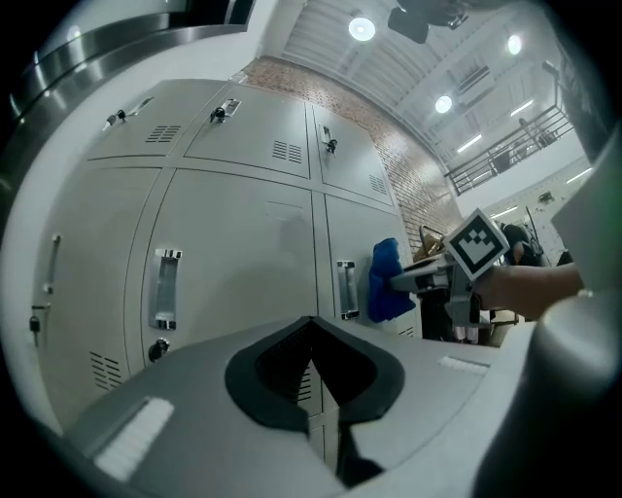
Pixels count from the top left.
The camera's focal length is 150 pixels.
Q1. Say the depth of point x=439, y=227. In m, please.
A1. 2.280 meters.

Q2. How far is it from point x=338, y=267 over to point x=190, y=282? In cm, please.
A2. 23.7 centimeters.

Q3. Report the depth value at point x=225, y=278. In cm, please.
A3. 18.5 centimeters.

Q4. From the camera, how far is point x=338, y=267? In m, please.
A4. 0.266 meters.

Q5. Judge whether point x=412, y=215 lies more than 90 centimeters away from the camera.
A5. Yes.

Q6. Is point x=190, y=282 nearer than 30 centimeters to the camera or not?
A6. Yes.

